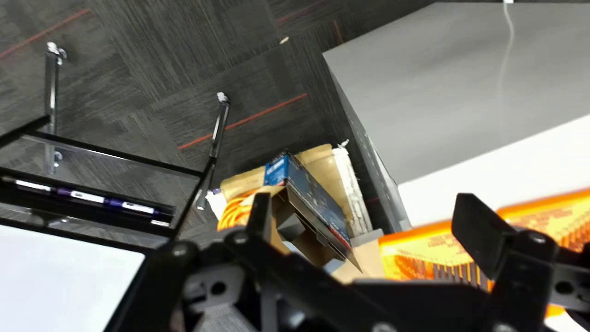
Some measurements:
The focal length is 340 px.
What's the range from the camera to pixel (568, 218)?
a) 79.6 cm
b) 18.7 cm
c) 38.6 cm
c)
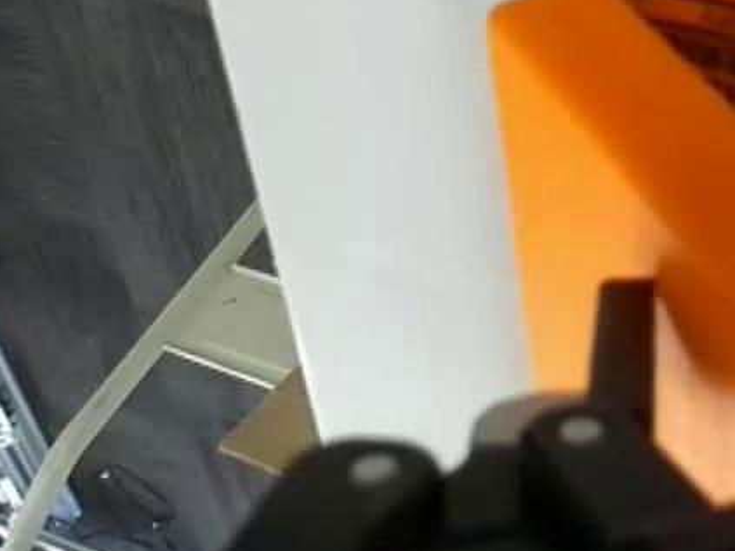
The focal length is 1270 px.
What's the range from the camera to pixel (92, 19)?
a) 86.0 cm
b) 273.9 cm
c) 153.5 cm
b)
